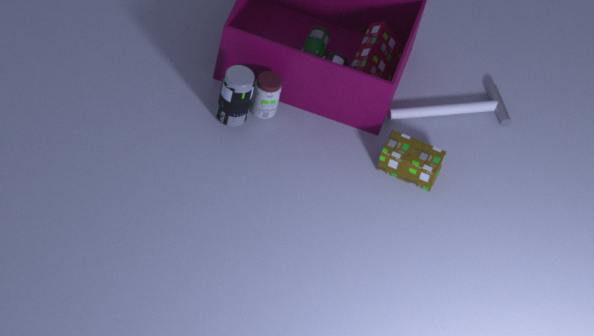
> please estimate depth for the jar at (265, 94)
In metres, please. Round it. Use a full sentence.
Along the camera's viewing axis, the jar at (265, 94) is 4.7 meters out.
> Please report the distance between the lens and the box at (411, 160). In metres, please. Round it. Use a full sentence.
In camera coordinates, the box at (411, 160) has a depth of 4.6 meters.
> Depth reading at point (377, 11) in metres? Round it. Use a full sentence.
The distance between the lens and point (377, 11) is 4.9 meters.
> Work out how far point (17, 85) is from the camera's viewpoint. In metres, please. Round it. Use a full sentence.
From where the picture was taken, point (17, 85) is about 4.7 meters away.
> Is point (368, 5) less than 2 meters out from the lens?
no
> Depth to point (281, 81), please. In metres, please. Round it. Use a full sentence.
The distance between the lens and point (281, 81) is 4.7 meters.
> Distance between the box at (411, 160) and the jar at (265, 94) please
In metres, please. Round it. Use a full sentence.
A straight line from the box at (411, 160) to the jar at (265, 94) would be 0.4 meters long.
